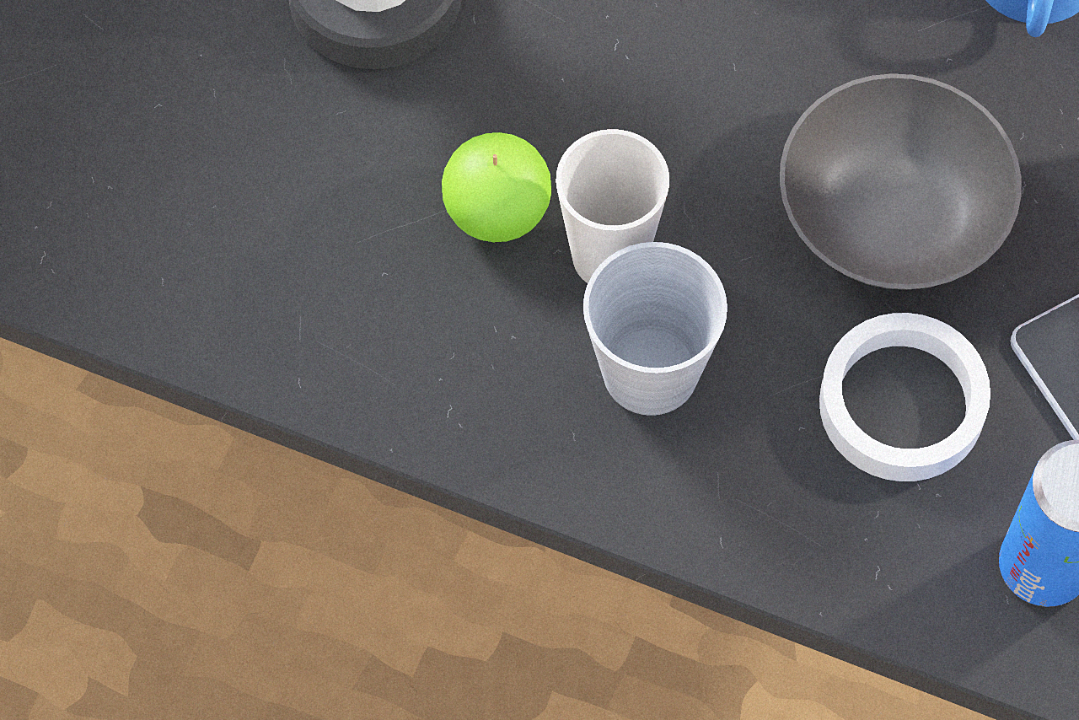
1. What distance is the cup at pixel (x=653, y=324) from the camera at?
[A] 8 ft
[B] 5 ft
[B] 5 ft
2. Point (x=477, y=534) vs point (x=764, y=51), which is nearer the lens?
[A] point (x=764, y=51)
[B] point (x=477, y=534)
[A] point (x=764, y=51)
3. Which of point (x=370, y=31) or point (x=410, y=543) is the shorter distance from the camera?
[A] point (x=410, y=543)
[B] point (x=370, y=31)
[B] point (x=370, y=31)
